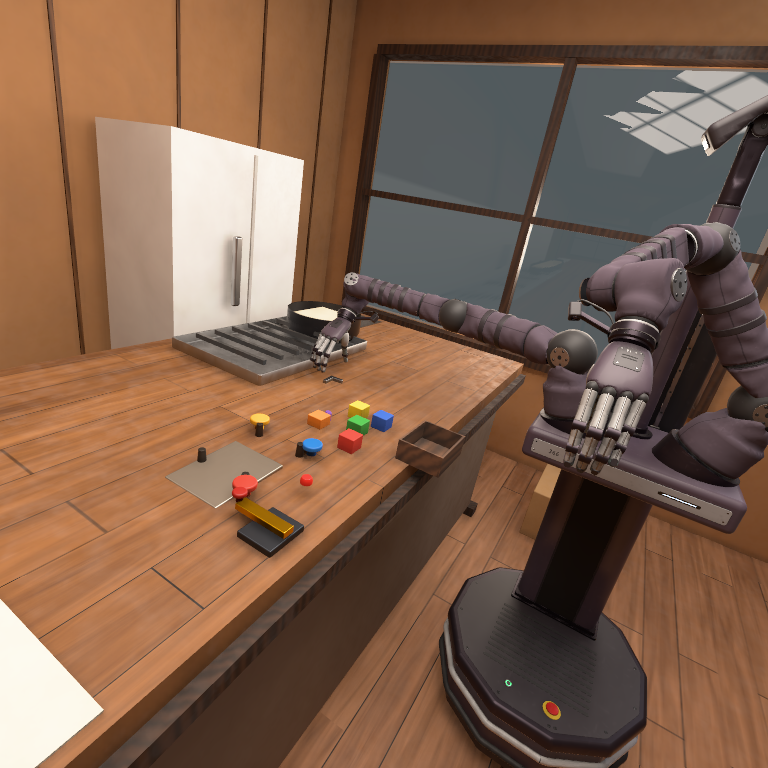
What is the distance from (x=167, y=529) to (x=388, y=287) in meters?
0.905

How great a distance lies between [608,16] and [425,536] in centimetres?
257.6

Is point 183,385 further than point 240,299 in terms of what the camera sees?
No

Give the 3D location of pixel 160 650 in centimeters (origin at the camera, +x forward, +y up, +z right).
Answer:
(58.1, -34.8, -29.2)

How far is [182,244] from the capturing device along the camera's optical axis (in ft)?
5.596

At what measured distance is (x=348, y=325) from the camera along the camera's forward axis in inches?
57.34

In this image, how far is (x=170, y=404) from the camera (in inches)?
46.36

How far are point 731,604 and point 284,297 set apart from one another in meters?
2.587

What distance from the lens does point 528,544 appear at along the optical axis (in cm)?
220.3

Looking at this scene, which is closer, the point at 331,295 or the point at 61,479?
the point at 61,479

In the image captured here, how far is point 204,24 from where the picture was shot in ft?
6.556

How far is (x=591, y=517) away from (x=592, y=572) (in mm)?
190

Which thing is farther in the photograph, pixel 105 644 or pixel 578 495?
pixel 578 495

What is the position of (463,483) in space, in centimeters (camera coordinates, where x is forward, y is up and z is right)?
(202.9, -45.4, 36.3)

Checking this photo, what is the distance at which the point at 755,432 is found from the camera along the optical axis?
899 millimetres

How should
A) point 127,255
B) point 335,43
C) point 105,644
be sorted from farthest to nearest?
point 335,43 → point 127,255 → point 105,644

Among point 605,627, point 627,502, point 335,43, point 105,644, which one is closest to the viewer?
point 105,644

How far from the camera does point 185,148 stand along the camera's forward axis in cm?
159.3

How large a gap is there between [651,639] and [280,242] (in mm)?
2356

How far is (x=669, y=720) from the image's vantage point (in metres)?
1.493

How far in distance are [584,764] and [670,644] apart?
2.896 ft

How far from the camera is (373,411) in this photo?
134.2 centimetres

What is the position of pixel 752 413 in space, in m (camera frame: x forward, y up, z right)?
(0.898, -0.060, 0.744)
